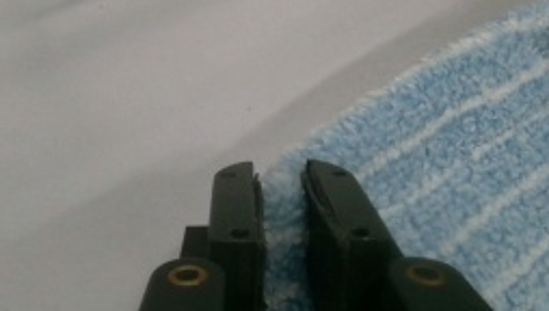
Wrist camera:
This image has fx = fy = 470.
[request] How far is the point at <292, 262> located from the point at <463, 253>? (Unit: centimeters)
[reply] 3.8 cm
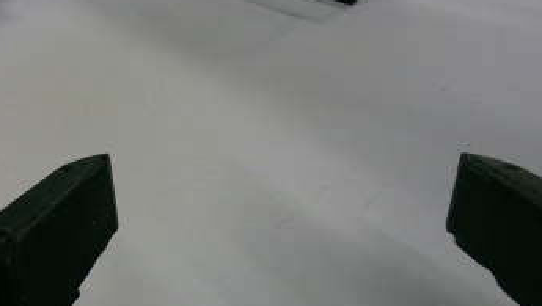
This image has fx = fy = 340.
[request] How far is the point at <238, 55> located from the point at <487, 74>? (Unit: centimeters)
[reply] 13.5 cm
